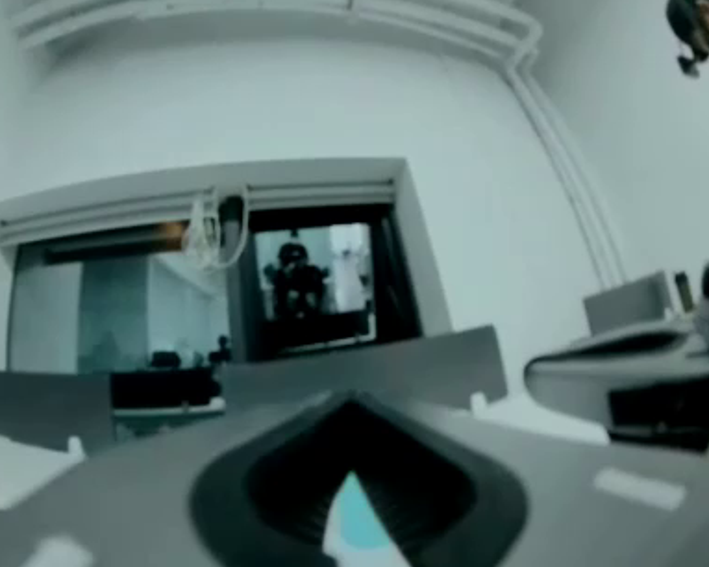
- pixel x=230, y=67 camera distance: 110cm
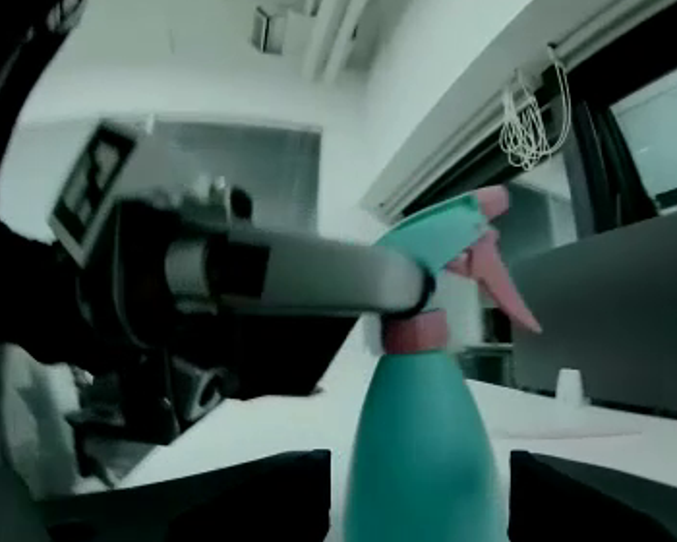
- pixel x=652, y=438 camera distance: 16cm
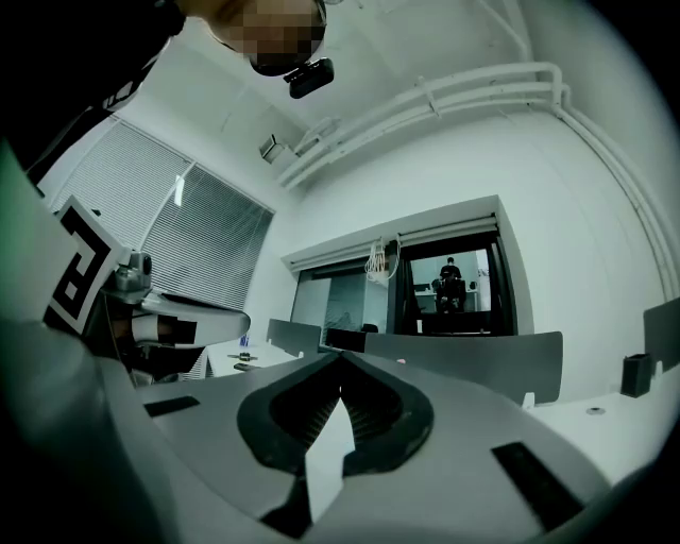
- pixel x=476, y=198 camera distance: 73cm
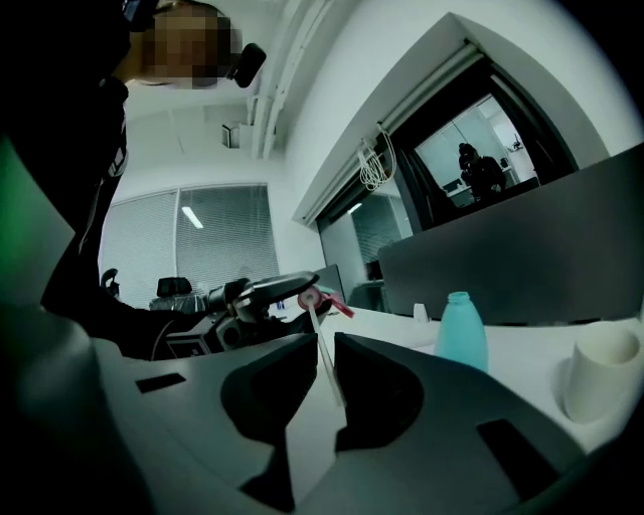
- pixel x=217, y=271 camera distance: 148cm
